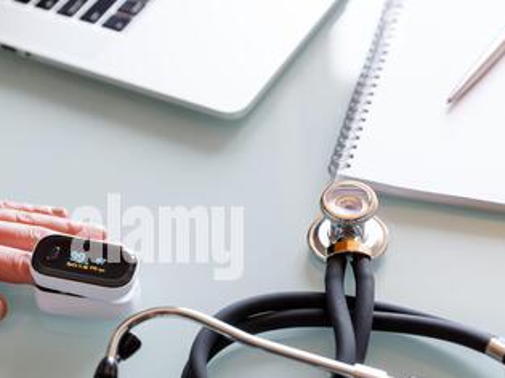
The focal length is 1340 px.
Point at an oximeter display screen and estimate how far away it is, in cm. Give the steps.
Pixel: (84, 261)
Edge pixels: (34, 253), (135, 269)
Apparent size = √((135 - 34)² + (269 - 253)²) = 102 px
Actual size ≈ 5.6 cm
Depth = focal length · actual size / apparent size = 1340 · 5.6 / 102 = 73.6 cm
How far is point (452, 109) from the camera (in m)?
0.81
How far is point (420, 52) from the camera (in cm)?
84.5
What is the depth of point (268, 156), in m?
0.82
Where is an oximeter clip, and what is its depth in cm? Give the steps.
Pixel: (85, 277)
Edge pixels: (32, 266), (138, 289)
Apparent size = √((138 - 32)² + (289 - 266)²) = 108 px
Actual size ≈ 6.0 cm
Depth = focal length · actual size / apparent size = 1340 · 6.0 / 108 = 74.4 cm
